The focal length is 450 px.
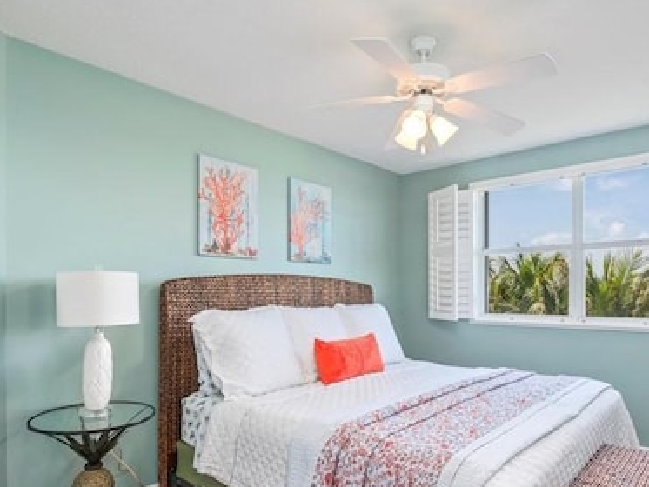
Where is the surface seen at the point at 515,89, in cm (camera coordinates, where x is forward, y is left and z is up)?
(268, -115, 90)

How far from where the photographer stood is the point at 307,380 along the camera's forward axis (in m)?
2.73

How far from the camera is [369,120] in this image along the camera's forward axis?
3.31m

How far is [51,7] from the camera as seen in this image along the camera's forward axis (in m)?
2.23

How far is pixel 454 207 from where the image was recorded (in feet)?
13.3

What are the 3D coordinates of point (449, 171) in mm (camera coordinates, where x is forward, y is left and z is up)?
(4327, -1228, 675)

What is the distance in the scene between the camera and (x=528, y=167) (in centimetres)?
376

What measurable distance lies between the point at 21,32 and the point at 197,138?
976mm

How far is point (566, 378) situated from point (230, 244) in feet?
7.86

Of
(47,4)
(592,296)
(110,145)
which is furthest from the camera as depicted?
(592,296)

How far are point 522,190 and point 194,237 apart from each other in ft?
9.04

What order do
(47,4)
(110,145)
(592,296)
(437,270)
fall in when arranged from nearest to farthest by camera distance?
(47,4) → (110,145) → (592,296) → (437,270)

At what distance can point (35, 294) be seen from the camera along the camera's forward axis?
7.88 ft

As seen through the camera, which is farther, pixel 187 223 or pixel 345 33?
pixel 187 223

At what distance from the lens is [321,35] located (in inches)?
89.0

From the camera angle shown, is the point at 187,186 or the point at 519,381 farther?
the point at 187,186

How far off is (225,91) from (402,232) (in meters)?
2.36

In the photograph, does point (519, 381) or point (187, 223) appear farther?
point (187, 223)

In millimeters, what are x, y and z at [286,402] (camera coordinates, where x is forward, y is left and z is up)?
(2281, 185, -825)

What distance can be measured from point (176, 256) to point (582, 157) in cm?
309

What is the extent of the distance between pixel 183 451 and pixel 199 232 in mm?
1359

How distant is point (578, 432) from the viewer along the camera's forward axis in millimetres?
1754

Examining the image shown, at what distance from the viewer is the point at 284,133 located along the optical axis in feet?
12.0
